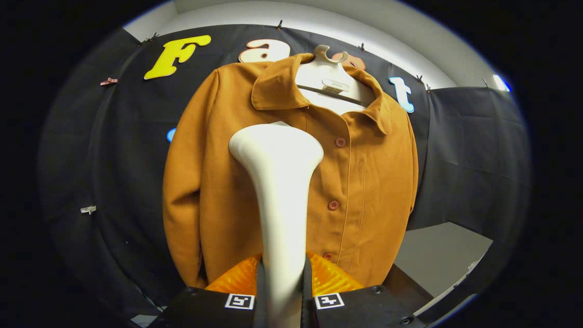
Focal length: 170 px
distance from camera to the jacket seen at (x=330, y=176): 220 mm
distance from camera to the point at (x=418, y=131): 830 mm
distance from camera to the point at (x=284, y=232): 104 mm
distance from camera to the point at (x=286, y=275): 91 mm
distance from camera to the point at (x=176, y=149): 176 mm
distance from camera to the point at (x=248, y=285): 74 mm
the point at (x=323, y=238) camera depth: 217 mm
